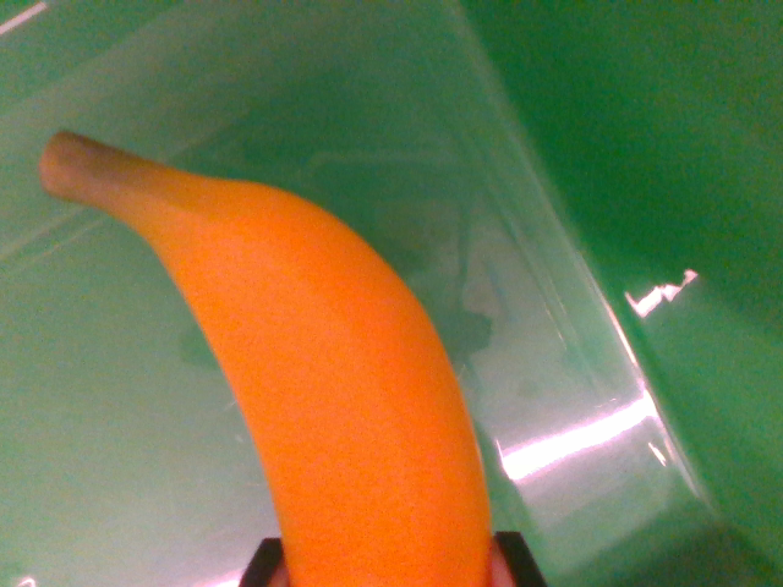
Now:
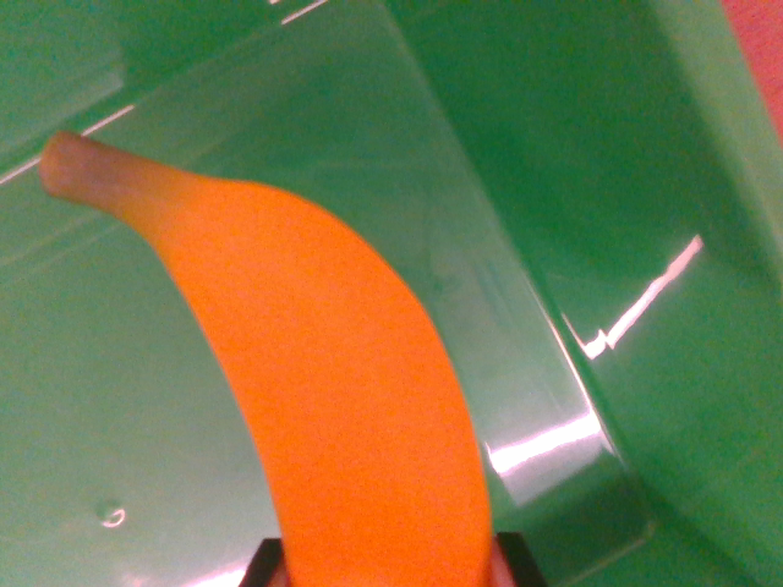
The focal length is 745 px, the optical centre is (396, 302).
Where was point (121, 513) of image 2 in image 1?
[30, 582]
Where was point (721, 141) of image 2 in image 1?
out of view
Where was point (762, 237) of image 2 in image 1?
out of view
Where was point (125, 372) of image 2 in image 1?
[28, 393]
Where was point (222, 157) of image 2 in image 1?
[160, 86]
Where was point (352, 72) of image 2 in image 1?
out of view
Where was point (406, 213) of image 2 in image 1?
[423, 169]
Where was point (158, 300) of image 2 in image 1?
[73, 291]
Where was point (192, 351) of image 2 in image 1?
[123, 363]
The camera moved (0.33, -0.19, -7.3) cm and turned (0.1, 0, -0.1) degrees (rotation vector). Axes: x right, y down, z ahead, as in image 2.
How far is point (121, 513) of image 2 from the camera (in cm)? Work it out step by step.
Match in image 1: (30, 582)
Lens distortion: small
With the camera's turn undone = (30, 582) rotated by (-0.1, 0, 0.1) degrees = (29, 583)
Disparity in x = 29 - 121 = -92 px
Pixels from centre = 29 - 396 = -367 px
Depth = (focal length * move right - pixels from centre * move ahead) / disparity = (745 * 0.33 - (-367) * (-7.3)) / (-92) = (245.85 - 2679.1) / (-92) = -2433.25 / (-92) = 26.4 cm
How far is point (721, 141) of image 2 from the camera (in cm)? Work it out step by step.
Match in image 1: out of view, so can't triangulate
Estimated depth ~ 14.2 cm
